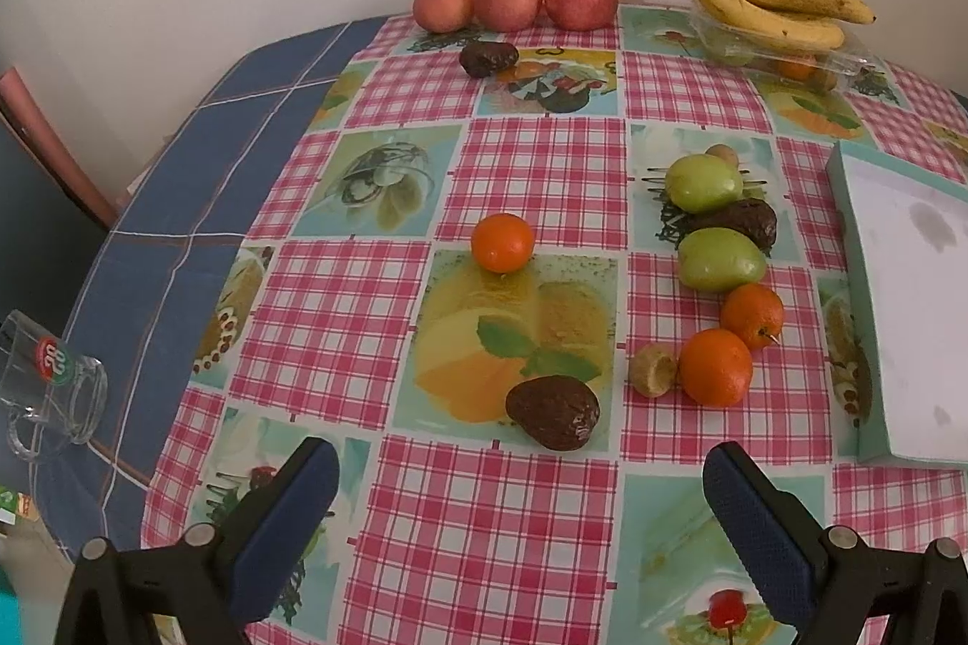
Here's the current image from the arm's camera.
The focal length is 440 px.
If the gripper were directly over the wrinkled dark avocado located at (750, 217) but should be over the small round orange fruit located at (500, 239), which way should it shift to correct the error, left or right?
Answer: left
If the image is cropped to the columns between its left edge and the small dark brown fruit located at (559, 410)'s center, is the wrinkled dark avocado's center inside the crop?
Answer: no
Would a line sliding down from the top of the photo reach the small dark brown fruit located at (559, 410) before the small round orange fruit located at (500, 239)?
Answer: no
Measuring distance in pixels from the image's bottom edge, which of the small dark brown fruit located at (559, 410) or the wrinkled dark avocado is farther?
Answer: the wrinkled dark avocado
